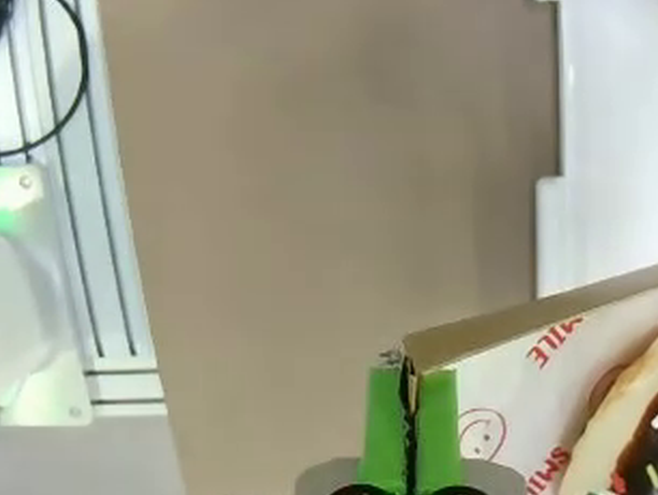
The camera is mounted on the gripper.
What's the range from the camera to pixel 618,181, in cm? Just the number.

43.8

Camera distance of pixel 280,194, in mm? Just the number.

455

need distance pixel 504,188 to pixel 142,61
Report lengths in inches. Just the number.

8.7

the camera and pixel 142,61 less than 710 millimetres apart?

Yep.

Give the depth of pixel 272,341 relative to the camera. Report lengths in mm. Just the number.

488

